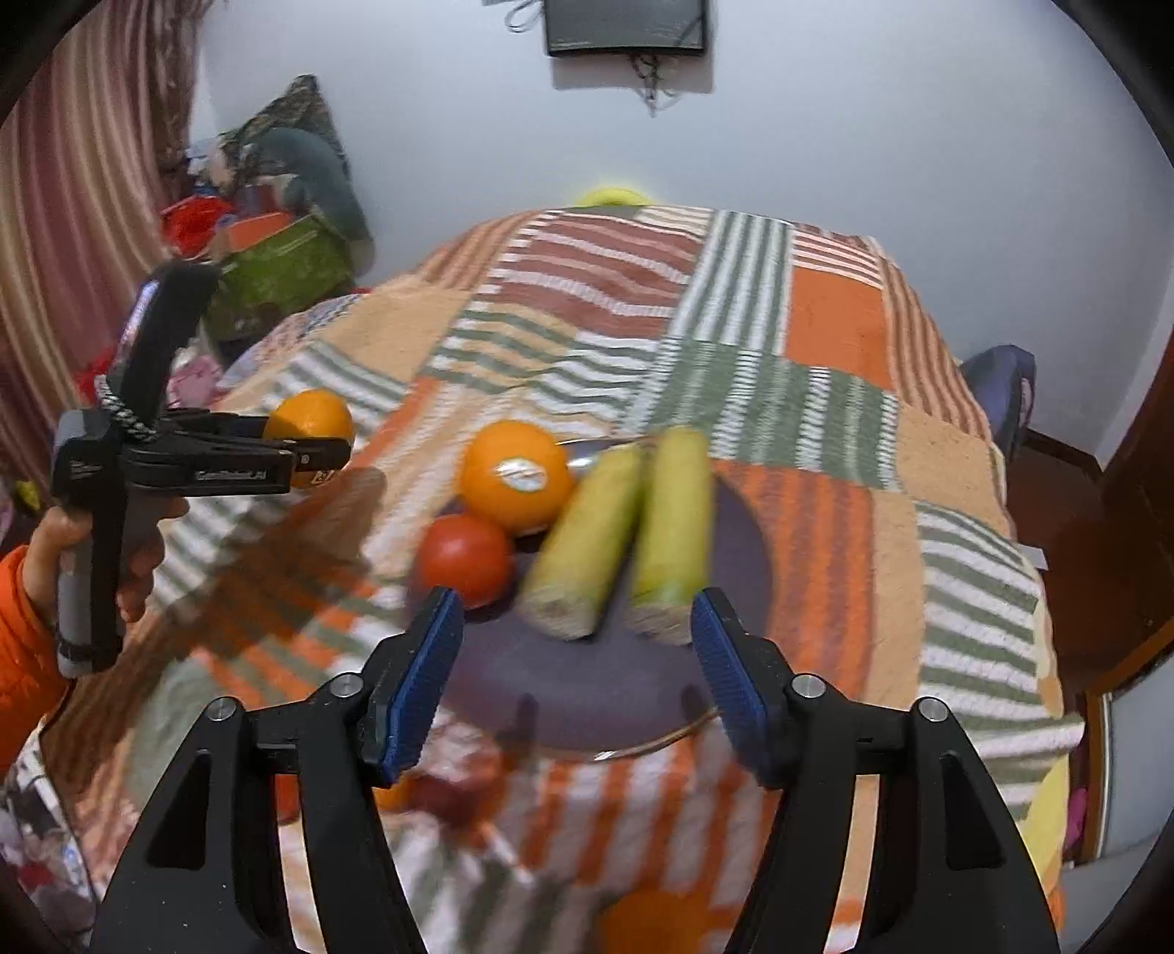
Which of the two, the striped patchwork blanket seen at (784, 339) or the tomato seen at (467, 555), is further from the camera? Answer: striped patchwork blanket
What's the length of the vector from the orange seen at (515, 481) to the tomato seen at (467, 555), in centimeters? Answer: 4.5
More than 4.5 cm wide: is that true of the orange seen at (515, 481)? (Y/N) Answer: Y.
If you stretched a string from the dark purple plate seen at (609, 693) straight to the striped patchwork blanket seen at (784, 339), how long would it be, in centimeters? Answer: 33.8
